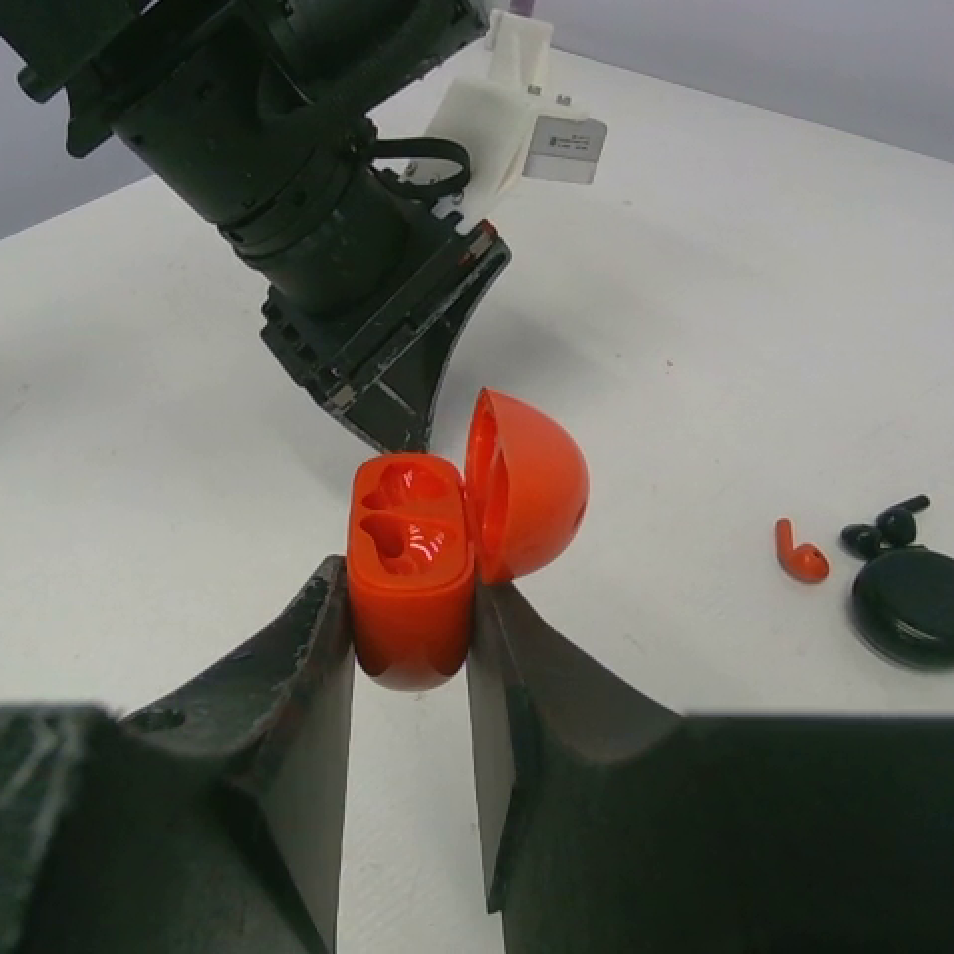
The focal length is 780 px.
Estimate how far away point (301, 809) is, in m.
0.074
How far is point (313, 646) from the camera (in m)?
0.099
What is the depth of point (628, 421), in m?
0.395
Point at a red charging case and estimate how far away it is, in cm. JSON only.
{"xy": [415, 560], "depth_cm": 12.6}
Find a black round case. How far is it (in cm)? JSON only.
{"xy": [927, 608], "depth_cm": 28.3}
